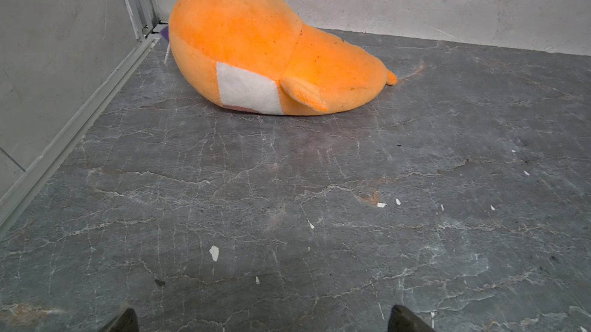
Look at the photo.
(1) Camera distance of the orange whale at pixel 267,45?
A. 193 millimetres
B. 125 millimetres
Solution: A
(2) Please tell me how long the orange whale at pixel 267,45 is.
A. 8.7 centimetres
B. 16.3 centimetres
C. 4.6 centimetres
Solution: B
